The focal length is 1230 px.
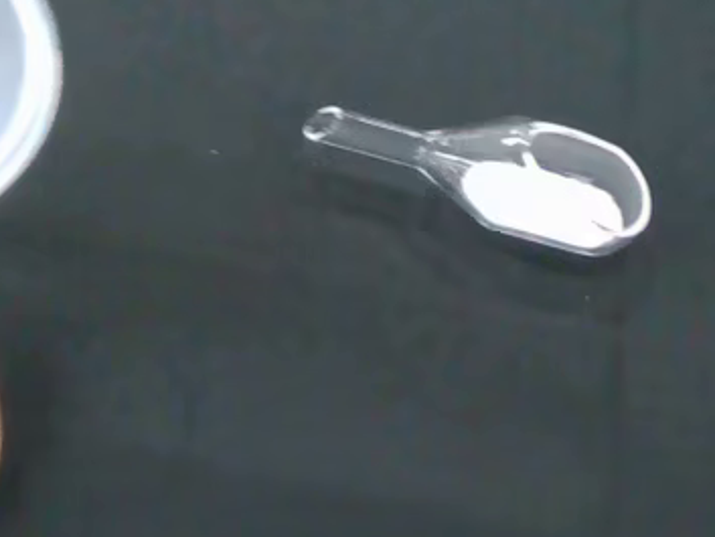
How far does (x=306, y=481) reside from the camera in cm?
33.1

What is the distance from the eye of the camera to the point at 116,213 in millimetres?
362

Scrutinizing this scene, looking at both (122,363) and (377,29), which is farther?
(377,29)

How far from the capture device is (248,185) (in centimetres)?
37.5

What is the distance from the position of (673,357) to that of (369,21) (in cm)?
14.9

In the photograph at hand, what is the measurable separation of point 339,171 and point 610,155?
8.7 cm

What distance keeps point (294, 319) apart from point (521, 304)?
69 millimetres

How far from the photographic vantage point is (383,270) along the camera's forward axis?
14.48 inches

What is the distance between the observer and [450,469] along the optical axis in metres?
0.339

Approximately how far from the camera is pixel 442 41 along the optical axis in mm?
417

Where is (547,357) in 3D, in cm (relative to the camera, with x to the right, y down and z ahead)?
(5.6, 2.6, 36.2)

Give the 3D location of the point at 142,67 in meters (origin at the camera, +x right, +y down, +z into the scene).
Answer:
(-0.067, -0.062, 0.390)

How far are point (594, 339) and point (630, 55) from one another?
0.114 m

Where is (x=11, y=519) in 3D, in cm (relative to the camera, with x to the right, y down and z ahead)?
(-8.8, 6.4, 31.3)

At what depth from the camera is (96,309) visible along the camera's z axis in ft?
1.136

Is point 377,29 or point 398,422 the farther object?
point 377,29

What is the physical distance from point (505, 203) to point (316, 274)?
0.065m

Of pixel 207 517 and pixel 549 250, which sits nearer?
pixel 207 517

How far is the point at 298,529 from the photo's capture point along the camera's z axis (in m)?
0.324

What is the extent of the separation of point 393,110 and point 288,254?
0.065 metres

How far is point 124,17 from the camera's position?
39.9cm
